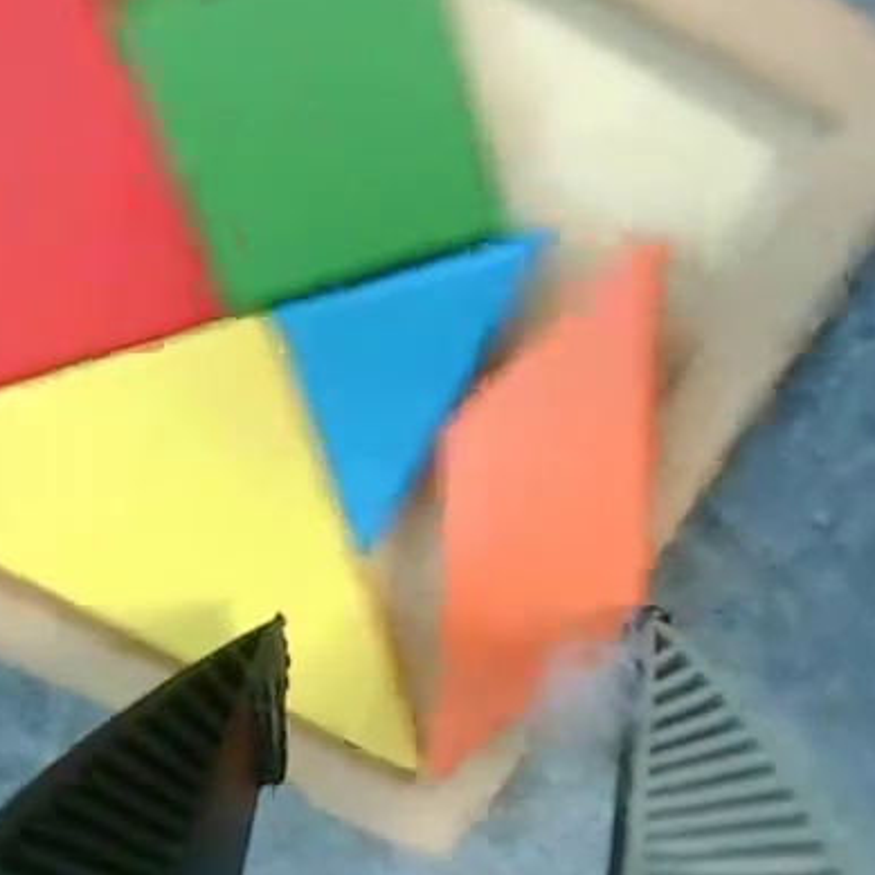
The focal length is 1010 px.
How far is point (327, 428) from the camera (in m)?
0.127
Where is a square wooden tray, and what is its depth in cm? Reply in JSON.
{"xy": [696, 102], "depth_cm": 11.8}
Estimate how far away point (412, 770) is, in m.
0.147
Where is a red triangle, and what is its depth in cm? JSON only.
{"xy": [7, 239], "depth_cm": 12.3}
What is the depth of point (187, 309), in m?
0.124
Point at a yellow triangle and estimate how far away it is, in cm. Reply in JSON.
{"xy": [147, 484], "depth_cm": 13.4}
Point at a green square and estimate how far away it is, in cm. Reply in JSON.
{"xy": [302, 79], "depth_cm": 11.3}
